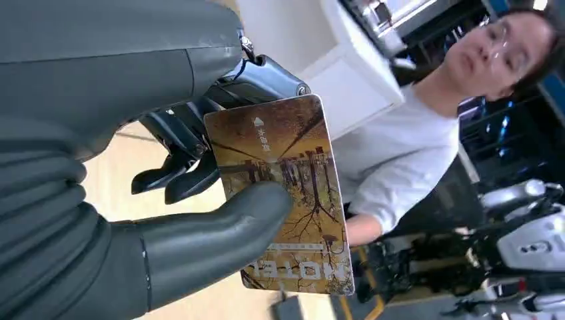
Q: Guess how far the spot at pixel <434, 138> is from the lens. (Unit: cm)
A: Looks like 63.6 centimetres.
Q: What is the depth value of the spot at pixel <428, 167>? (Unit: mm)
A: Approximately 628 millimetres.
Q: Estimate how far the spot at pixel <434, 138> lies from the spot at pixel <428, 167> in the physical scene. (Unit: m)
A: Estimated: 0.067 metres.
